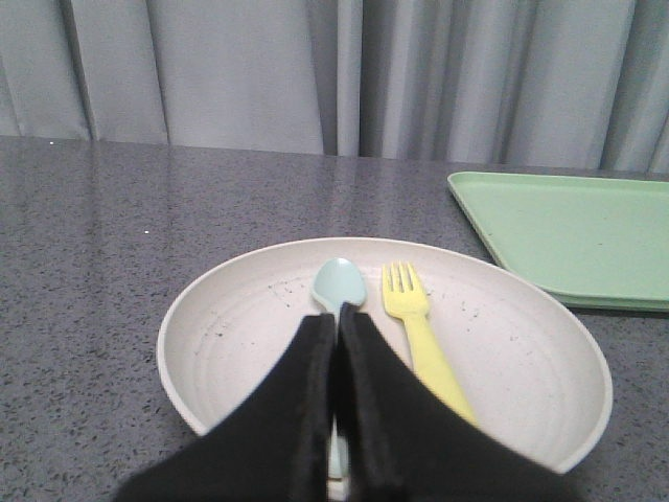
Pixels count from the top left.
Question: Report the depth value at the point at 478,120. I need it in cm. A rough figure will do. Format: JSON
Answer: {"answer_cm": 64}

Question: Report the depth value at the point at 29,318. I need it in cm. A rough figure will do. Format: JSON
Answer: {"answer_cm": 28}

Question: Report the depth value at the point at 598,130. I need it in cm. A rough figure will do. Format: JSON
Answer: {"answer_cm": 64}

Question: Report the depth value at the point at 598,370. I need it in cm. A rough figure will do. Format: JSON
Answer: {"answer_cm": 22}

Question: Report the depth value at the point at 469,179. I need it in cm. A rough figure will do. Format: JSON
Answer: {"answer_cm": 55}

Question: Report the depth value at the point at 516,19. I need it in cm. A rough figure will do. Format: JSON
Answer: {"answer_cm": 61}

